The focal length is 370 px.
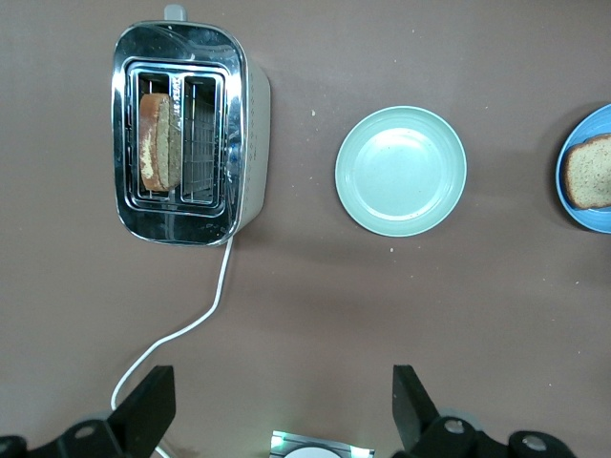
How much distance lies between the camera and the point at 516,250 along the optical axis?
0.60 m

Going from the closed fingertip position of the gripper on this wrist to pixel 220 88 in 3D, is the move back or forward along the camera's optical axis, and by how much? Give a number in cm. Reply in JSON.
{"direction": "forward", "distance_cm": 23.4}

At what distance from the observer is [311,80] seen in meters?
0.56

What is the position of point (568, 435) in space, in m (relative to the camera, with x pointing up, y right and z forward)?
(-0.370, 0.474, 0.670)

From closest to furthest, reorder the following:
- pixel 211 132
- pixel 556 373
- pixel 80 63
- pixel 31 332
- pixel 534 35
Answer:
1. pixel 211 132
2. pixel 534 35
3. pixel 80 63
4. pixel 556 373
5. pixel 31 332

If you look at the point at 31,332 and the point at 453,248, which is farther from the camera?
the point at 31,332

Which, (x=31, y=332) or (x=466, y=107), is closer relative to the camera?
(x=466, y=107)

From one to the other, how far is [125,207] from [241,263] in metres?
0.24

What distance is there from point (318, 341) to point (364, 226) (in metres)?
0.23

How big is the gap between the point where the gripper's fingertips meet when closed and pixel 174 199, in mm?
318

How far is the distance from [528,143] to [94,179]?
70.4 cm

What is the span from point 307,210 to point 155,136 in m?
0.29

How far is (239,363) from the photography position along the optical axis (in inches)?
26.59

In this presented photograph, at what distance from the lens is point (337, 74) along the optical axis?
56.2 cm

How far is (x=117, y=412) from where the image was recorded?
0.378 feet

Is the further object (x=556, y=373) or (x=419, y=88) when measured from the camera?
(x=556, y=373)

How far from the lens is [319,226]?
61.3 centimetres

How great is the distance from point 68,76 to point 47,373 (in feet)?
1.79

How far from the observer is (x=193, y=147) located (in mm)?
447

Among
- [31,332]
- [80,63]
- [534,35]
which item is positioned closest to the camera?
[534,35]

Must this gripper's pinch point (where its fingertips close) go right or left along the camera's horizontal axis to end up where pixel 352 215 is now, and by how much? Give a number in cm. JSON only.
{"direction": "right", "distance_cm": 8.0}

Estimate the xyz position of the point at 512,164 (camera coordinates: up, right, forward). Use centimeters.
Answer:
(10.7, 31.9, 57.5)

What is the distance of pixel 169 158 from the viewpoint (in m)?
0.40

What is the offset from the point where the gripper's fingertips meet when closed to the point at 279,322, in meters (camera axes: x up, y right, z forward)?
(-0.097, -0.042, 0.490)

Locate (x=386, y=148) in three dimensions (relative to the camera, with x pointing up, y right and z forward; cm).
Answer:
(13.1, 12.0, 57.2)

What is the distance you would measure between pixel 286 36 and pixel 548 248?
1.755 feet

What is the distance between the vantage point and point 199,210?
1.406 ft
